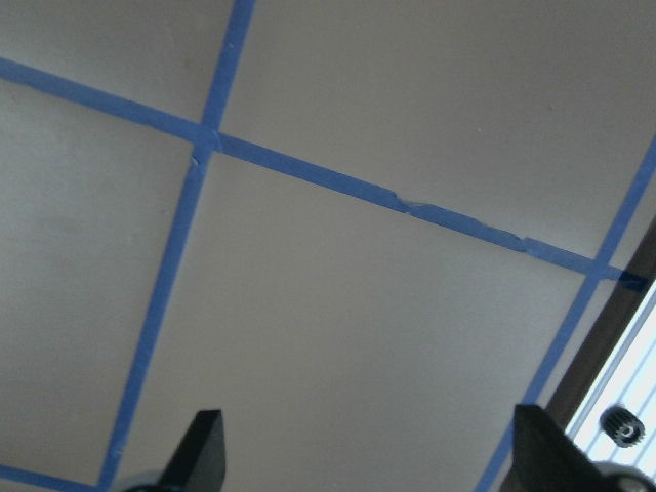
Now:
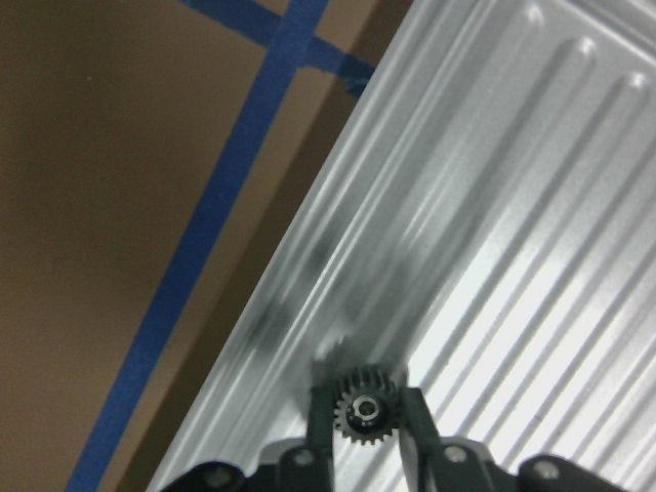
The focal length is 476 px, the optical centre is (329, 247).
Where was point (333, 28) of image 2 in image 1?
[617, 261]
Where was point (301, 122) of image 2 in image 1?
[600, 304]
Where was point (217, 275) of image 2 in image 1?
[558, 377]
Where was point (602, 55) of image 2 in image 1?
out of view
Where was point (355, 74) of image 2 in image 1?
[626, 279]
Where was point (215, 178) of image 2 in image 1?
[559, 335]
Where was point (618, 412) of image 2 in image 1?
out of view
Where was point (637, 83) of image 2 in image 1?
out of view
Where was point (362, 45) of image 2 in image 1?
[630, 266]
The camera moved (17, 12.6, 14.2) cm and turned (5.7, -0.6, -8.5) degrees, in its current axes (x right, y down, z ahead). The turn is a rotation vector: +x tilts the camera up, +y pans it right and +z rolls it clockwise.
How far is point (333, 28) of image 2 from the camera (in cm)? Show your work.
Match in image 1: (617, 261)
Lens distortion: small
Without the rotation = (617, 261) rotated by (-5.7, 0.6, 8.5) degrees = (619, 353)
Parallax in y = 353 − 28 = 325 px
Pixels from centre = 353 − 247 = 106 px
Depth = (focal length × move down − pixels from centre × move ahead) ÷ parallax = (476 × 12.6 − 106 × 14.2) ÷ 325 = (5997.6 − 1505.2) ÷ 325 = 4492.4 ÷ 325 = 13.8 cm
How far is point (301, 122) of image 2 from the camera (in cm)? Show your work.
Match in image 1: (600, 304)
Lens distortion: small
Without the rotation = (600, 304) rotated by (-5.7, 0.6, 8.5) degrees = (597, 394)
Parallax in x = 597 − 301 = 296 px
Pixels from centre = 597 − 329 = 268 px
Depth = (focal length × move right − pixels from centre × move ahead) ÷ parallax = (476 × 17 − 268 × 14.2) ÷ 296 = (8092 − 3805.6) ÷ 296 = 4286.4 ÷ 296 = 14.5 cm
